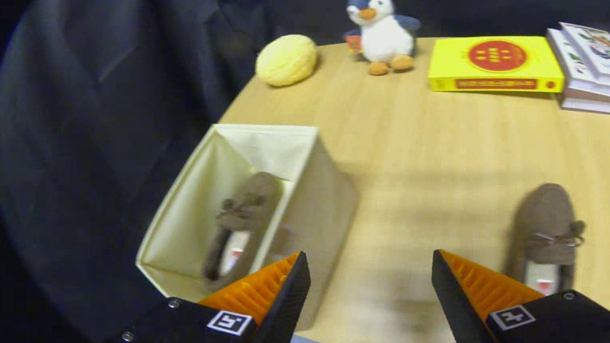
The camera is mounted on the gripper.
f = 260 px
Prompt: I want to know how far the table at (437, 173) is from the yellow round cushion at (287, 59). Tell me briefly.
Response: It's about 0.451 meters.

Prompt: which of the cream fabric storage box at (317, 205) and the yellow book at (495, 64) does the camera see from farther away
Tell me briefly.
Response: The yellow book is further.

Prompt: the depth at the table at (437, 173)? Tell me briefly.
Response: It's about 0.350 meters away.

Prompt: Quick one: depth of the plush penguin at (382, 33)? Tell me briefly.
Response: Close to 0.465 meters.

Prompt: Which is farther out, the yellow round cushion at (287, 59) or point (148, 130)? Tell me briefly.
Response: That's point (148, 130).

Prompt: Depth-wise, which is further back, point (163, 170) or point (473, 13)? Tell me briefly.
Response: Point (163, 170) sits farther back.

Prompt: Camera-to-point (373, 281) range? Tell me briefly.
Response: Close to 0.305 meters.

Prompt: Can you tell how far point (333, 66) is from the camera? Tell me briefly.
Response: I'd estimate 0.620 meters.

